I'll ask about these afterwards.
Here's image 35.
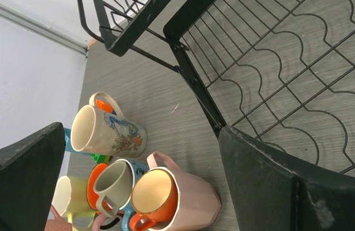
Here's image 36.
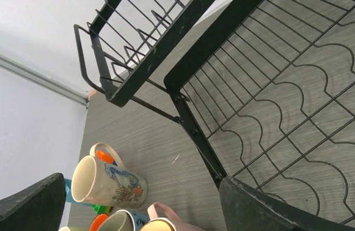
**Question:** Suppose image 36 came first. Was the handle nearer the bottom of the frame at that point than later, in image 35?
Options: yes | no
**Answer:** yes

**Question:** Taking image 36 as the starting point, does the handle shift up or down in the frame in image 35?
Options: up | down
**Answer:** up

